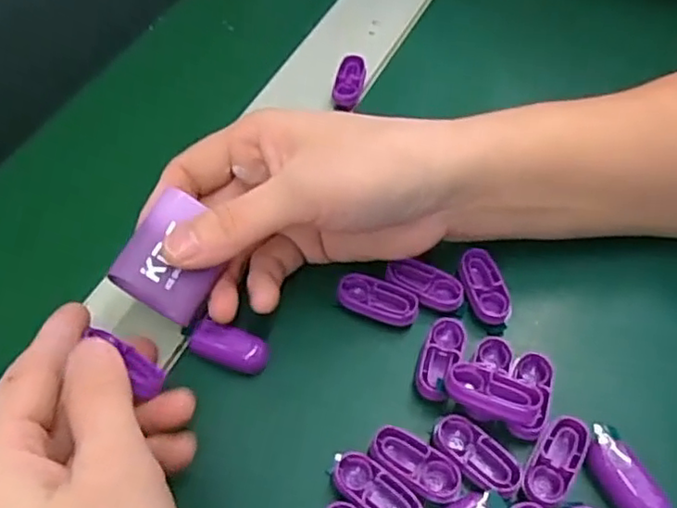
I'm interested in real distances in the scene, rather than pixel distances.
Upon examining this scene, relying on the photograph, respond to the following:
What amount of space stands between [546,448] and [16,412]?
6.98 inches

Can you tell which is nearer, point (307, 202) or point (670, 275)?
point (307, 202)

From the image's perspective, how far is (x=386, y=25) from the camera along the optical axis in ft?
1.278

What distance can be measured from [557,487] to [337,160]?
13.9cm

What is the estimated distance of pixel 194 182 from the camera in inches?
10.13

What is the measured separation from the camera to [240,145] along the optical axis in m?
0.251

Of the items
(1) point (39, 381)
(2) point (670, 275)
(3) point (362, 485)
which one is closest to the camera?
(1) point (39, 381)

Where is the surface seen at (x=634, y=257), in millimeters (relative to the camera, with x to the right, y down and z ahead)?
(131, 1, 286)

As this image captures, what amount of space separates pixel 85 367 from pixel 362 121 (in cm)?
13.2

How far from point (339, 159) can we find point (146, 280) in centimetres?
8.2

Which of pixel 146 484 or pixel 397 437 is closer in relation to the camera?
pixel 146 484

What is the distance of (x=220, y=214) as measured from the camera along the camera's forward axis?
0.229m

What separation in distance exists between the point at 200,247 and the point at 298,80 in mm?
161

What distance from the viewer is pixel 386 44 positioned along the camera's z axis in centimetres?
38.3

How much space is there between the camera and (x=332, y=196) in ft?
0.738

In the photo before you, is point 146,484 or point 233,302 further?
point 233,302

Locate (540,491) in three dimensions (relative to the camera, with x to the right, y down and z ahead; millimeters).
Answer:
(72, 85, 229)

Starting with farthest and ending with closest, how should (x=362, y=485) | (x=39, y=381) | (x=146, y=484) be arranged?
(x=362, y=485)
(x=39, y=381)
(x=146, y=484)

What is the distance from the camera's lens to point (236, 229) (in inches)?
8.92

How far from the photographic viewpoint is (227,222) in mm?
228

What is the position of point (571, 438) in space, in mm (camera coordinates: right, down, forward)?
(85, 67, 234)

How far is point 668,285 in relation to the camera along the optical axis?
0.930 ft

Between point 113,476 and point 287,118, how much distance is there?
0.144 meters
